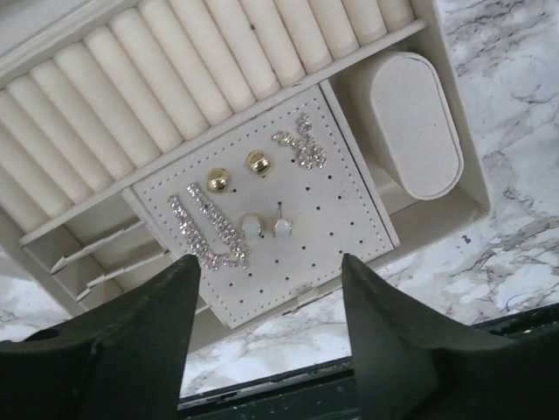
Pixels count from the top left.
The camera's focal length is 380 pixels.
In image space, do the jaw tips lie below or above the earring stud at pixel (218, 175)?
below
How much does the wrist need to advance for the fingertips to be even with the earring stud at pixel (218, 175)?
about 5.0 centimetres
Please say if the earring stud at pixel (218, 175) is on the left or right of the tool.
left
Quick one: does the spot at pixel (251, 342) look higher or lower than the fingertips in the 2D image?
lower
